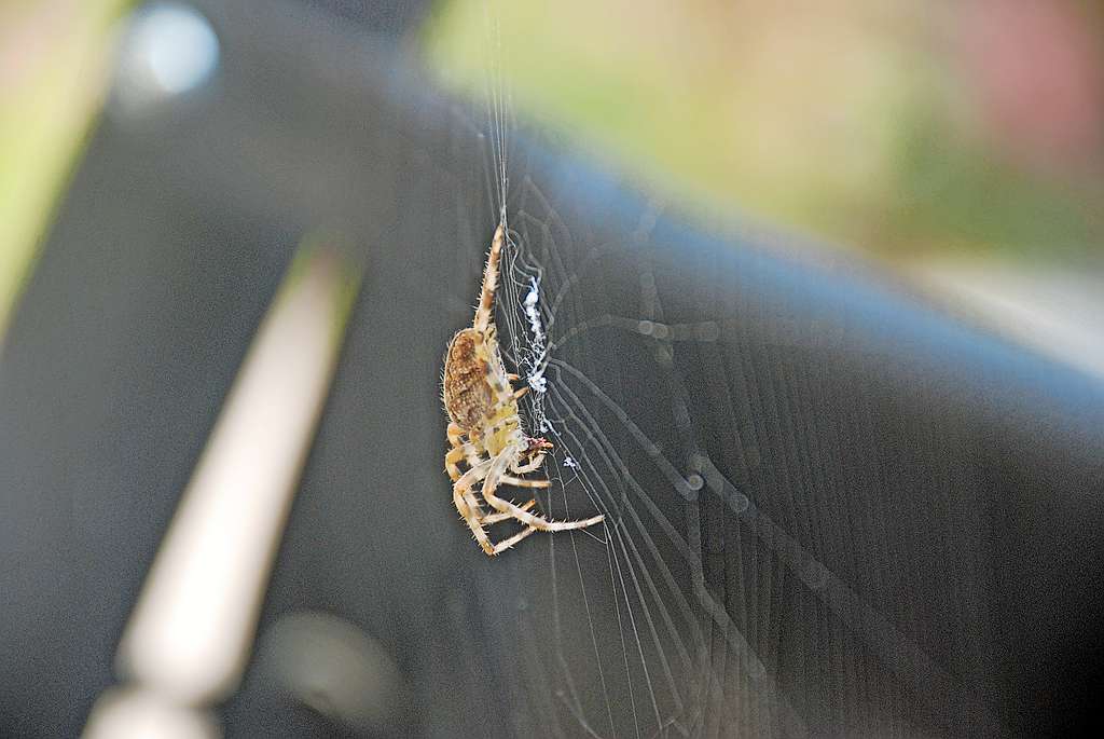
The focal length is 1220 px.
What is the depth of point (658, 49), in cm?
13.1
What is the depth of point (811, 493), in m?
0.076
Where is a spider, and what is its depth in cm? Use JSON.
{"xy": [490, 425], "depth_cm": 9.2}
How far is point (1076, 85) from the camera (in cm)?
9.4
